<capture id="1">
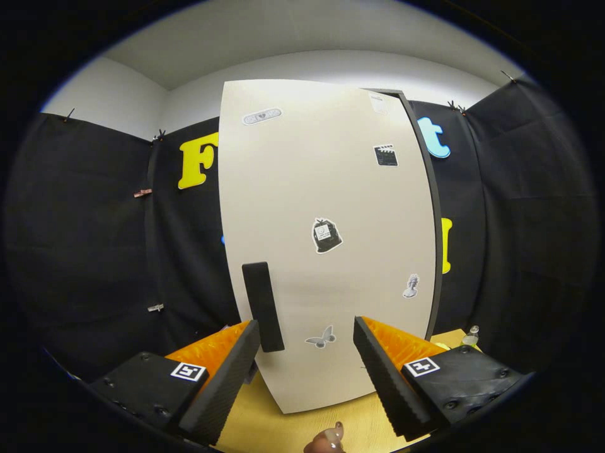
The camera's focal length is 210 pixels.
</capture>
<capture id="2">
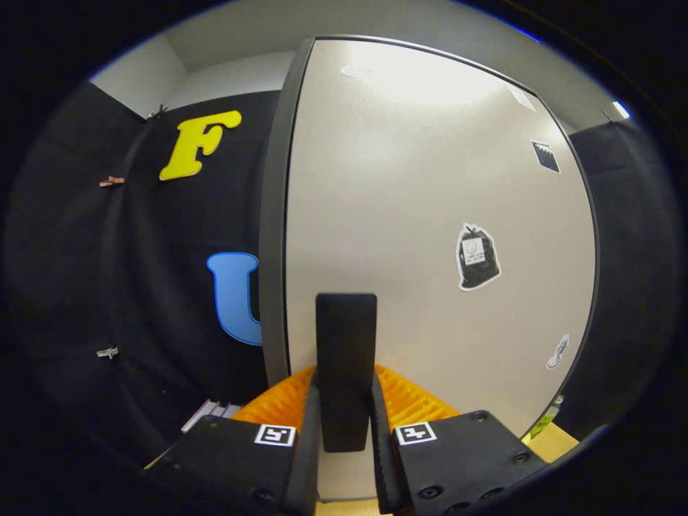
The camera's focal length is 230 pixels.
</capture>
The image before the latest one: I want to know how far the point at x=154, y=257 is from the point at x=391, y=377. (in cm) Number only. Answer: 112.3
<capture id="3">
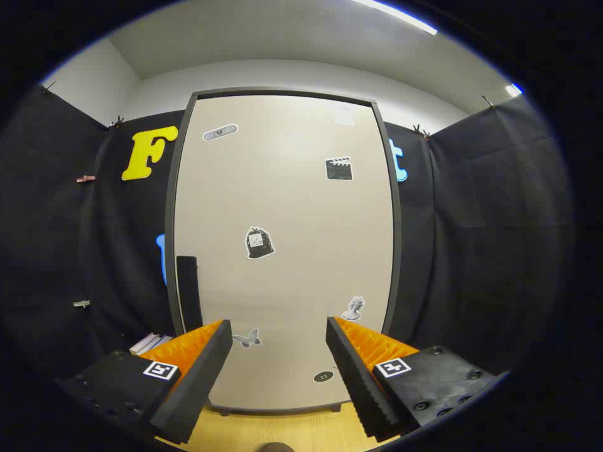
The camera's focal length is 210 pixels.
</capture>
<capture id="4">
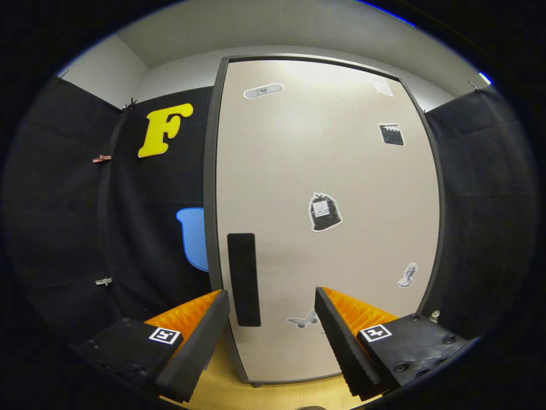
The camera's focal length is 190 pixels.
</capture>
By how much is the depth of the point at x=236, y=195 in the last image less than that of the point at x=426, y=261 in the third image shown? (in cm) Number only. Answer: 63.0
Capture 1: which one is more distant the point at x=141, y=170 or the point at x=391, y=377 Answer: point at x=141, y=170
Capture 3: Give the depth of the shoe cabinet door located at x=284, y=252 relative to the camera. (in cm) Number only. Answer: 29.0
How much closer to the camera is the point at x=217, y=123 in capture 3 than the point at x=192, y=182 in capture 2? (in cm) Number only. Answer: 29.4
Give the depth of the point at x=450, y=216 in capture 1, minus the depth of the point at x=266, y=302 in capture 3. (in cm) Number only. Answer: 53.6
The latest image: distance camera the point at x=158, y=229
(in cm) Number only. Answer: 67.7
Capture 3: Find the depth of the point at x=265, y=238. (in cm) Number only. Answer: 28.7
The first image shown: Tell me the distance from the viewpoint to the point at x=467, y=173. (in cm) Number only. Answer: 78.5
